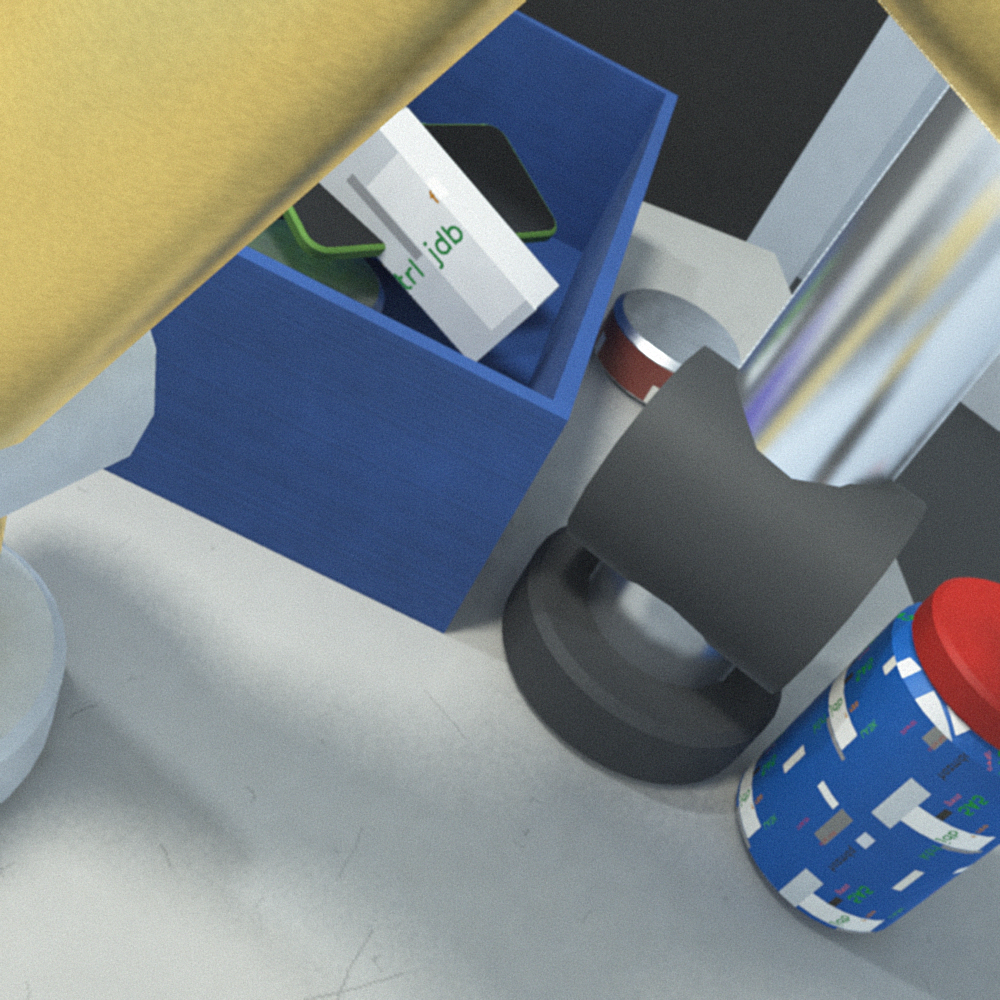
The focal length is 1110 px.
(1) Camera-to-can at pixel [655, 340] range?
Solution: I'd say 24.7 in.
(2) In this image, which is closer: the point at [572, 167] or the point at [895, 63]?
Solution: The point at [572, 167] is nearer.
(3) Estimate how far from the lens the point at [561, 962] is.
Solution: Maybe 14.6 in.
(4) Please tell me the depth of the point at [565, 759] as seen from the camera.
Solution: Approximately 17.1 in.
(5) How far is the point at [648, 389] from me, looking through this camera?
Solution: That's 24.8 in.
